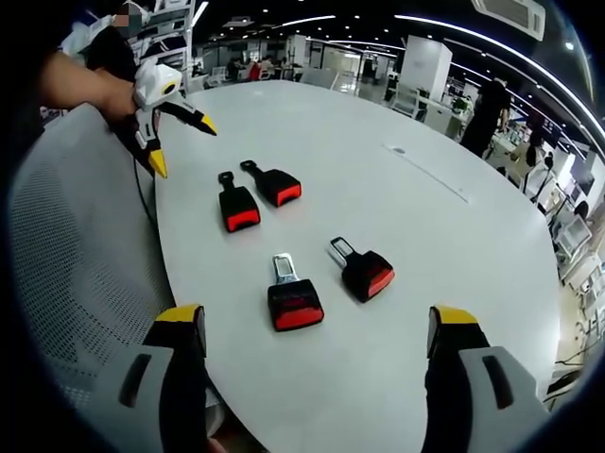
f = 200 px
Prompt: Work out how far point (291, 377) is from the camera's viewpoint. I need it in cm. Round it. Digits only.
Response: 15

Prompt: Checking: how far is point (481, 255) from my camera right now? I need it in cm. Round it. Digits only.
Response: 29

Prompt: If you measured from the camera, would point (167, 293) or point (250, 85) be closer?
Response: point (167, 293)

